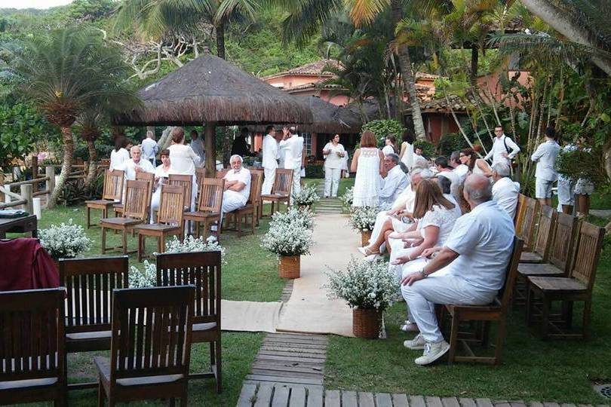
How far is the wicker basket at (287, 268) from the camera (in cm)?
877.3
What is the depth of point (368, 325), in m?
6.293
